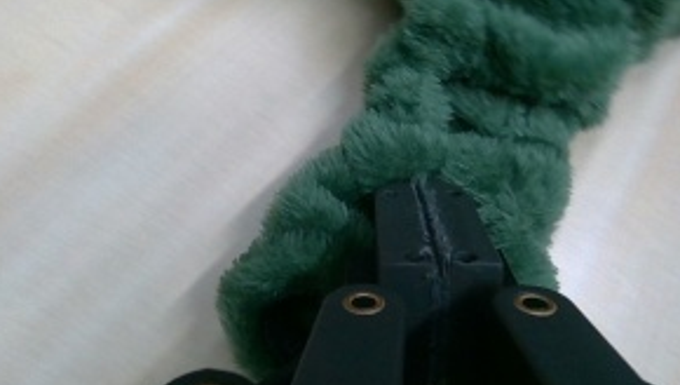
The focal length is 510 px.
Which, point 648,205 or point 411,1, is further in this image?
point 648,205

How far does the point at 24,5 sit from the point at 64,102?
29 mm

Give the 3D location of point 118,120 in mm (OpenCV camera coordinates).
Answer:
(-49, -16, 117)

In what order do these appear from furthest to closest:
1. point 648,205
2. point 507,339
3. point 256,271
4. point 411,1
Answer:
point 648,205, point 411,1, point 256,271, point 507,339

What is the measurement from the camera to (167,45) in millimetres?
127

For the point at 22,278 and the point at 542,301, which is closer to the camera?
the point at 542,301

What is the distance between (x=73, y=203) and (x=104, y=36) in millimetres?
43

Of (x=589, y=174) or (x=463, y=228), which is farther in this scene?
(x=589, y=174)

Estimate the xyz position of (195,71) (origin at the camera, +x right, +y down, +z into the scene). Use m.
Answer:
(-0.035, -0.029, 0.125)

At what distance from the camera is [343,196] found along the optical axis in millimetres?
96

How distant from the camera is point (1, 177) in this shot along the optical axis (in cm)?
10.7

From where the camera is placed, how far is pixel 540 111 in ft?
0.37

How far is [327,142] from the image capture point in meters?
0.12

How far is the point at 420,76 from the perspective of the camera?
0.358 ft

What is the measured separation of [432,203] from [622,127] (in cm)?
9.0

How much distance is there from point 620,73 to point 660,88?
47mm

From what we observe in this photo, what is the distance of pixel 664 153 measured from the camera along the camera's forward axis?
14.4cm

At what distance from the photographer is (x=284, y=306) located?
0.09 metres

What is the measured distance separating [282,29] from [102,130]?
0.05 meters

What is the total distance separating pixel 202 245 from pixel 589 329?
7.6 centimetres

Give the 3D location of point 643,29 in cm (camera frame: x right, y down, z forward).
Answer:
(7.7, -4.2, 12.4)

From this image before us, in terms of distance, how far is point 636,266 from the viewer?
0.13 meters

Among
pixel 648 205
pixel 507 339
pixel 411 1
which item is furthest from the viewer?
pixel 648 205
